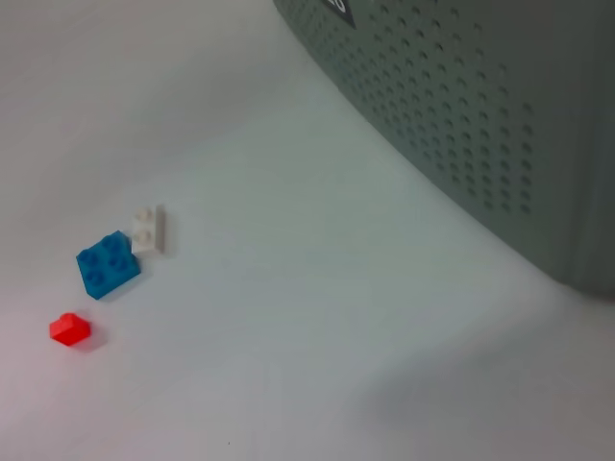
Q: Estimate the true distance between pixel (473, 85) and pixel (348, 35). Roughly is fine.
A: 9 centimeters.
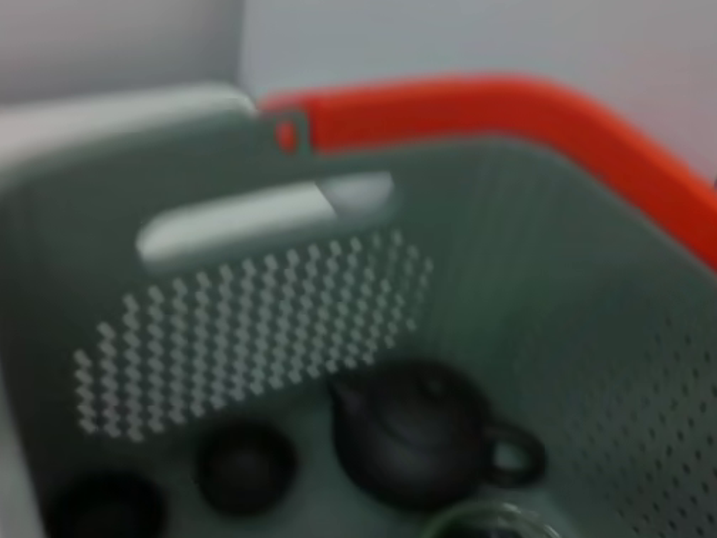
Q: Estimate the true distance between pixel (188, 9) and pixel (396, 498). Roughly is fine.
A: 40 centimeters.
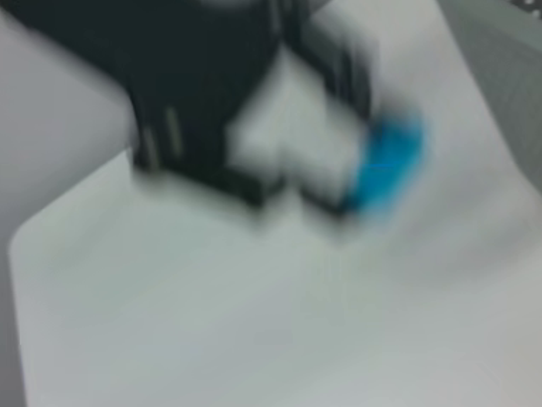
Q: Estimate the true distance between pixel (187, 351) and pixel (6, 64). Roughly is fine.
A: 35 centimeters.
